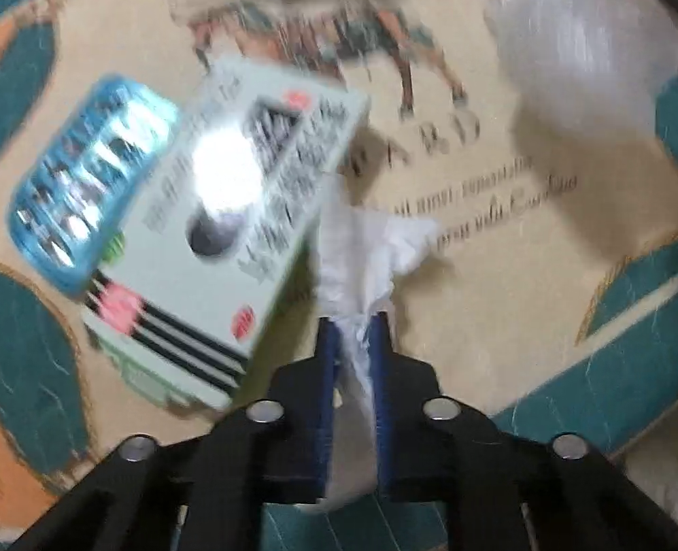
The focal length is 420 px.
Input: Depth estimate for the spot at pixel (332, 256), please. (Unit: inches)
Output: The depth is 5.3 inches.
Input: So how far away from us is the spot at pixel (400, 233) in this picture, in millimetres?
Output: I'd estimate 144 millimetres.
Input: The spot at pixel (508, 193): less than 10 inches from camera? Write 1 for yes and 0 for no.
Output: 1
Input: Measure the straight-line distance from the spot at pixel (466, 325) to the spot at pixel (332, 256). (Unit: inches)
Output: Looks like 2.2 inches.
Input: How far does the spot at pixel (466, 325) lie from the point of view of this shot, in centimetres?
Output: Estimated at 14.9 centimetres.
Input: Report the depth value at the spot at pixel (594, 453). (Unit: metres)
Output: Roughly 0.065 metres from the viewpoint.
